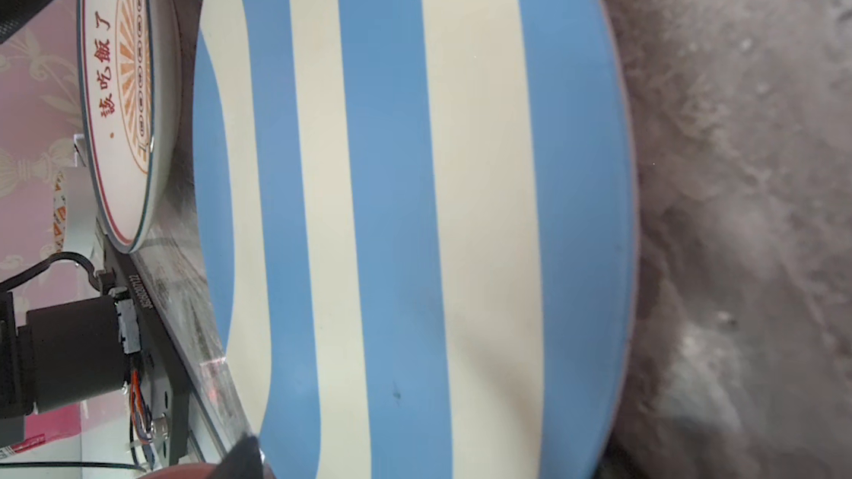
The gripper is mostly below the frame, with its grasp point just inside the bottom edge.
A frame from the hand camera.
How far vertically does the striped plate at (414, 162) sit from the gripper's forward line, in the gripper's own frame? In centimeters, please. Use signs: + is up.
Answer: 3.4
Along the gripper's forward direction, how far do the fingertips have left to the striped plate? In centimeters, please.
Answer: 5.0
